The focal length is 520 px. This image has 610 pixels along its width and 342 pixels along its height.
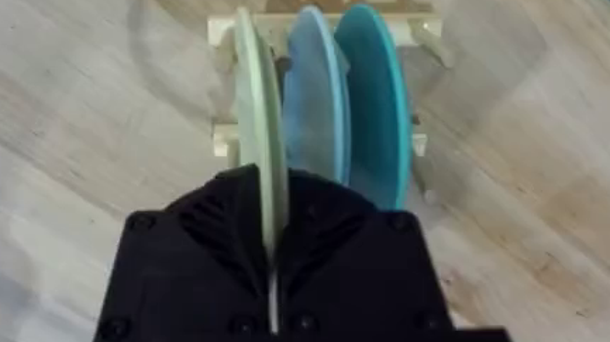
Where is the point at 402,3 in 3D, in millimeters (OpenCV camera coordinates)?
(53, -93, 285)

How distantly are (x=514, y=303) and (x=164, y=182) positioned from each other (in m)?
0.27

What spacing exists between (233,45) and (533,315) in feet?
0.97

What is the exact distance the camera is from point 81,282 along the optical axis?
36.5 centimetres

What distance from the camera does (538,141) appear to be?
0.33 m

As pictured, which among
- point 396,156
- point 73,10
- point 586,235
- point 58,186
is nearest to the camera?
point 396,156

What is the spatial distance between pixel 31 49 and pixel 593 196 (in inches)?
14.25

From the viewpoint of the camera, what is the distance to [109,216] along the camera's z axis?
13.38 inches

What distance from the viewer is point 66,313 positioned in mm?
378

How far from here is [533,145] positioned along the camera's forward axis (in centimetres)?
33.1

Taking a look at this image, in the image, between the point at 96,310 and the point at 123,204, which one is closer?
the point at 123,204

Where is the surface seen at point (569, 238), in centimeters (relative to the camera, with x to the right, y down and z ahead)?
(17.8, 4.5, 36.6)

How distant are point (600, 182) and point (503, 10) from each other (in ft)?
0.45

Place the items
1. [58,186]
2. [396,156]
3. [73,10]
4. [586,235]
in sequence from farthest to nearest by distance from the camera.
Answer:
1. [586,235]
2. [58,186]
3. [73,10]
4. [396,156]

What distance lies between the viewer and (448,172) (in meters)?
0.34

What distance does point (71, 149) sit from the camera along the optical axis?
31.6 centimetres

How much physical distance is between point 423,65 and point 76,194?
23.4cm

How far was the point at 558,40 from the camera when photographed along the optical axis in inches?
11.80

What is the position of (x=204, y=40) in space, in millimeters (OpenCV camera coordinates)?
(-57, -75, 288)

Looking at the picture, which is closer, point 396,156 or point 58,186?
point 396,156

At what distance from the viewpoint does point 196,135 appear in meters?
0.32

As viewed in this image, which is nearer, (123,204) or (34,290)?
(123,204)

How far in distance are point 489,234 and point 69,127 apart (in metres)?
0.28
